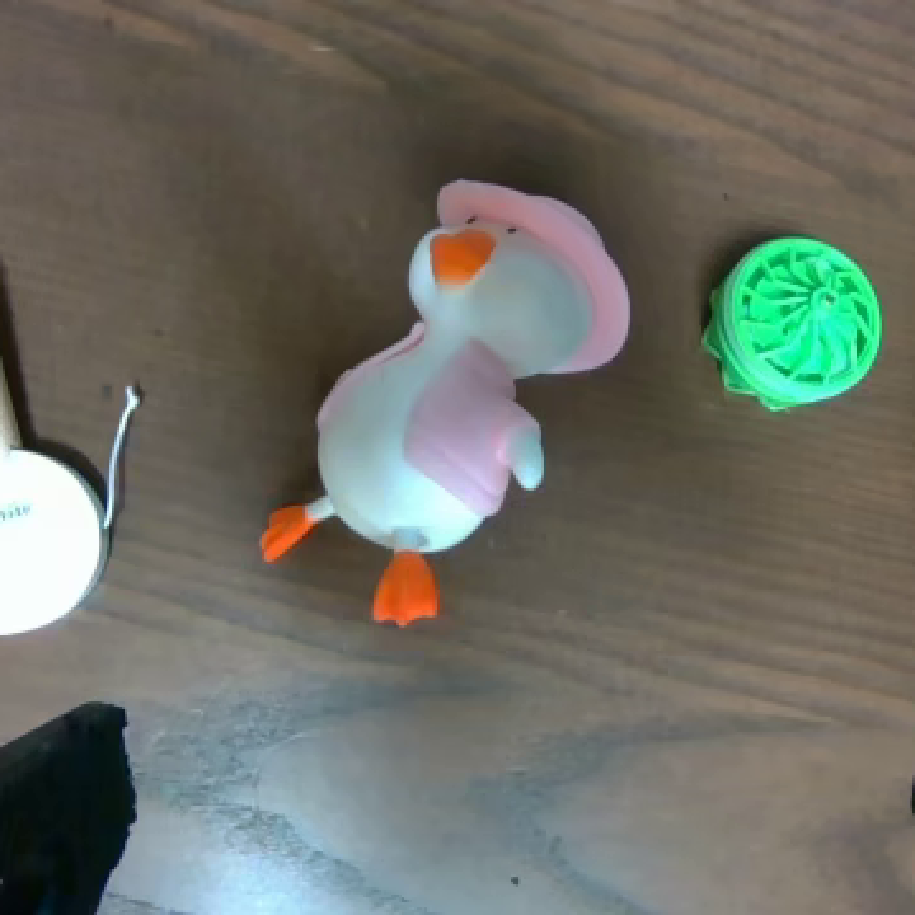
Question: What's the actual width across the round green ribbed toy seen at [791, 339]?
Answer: Just about 53 mm.

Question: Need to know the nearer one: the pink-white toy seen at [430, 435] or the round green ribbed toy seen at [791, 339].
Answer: I'd say the pink-white toy.

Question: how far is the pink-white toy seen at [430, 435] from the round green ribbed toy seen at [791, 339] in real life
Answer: Straight line: 119 mm.

